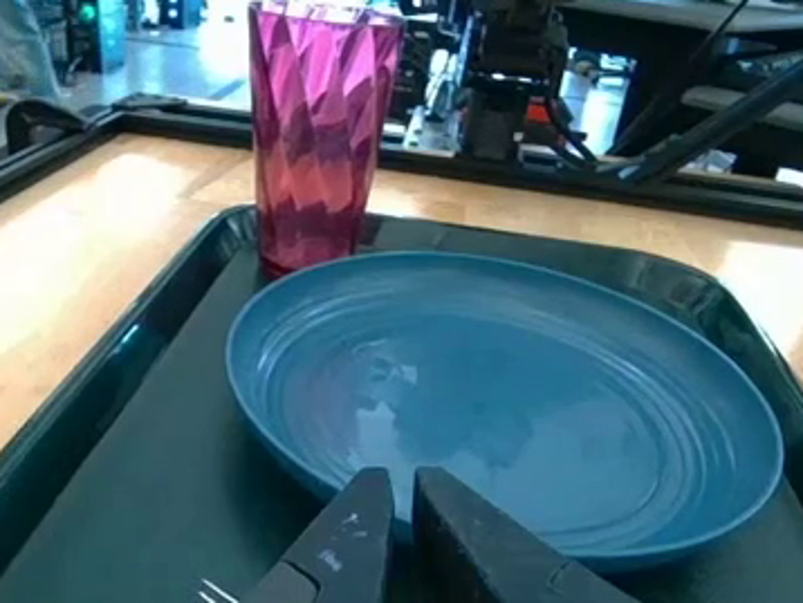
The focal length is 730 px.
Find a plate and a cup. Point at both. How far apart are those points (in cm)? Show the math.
Plate: at (476, 366), depth ≈ 41.0 cm
Cup: at (321, 48), depth ≈ 40.1 cm
Difference across the image ≈ 19.7 cm
Depth difference = 41.0 - 40.1 = 0.9 cm
Total distance = √(difference across the image² + depth difference²) = √(19.7² + 0.9²) = 19.7 cm
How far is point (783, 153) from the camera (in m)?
0.837
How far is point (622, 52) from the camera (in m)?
0.931
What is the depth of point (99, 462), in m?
0.319
